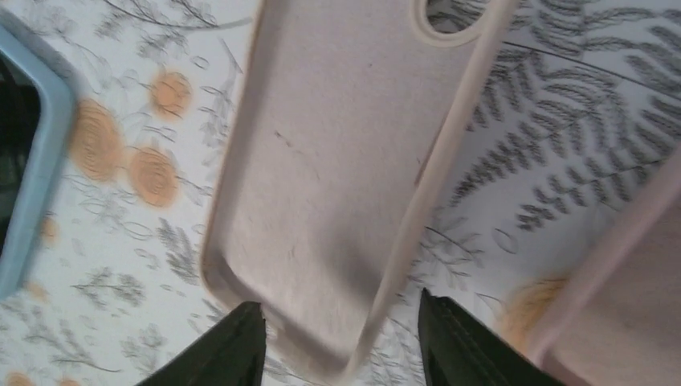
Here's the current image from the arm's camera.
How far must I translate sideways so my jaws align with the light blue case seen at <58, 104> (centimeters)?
left 13.6 centimeters
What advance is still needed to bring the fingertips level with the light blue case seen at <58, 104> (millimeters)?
86 millimeters
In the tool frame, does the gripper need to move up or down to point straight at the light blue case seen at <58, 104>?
up
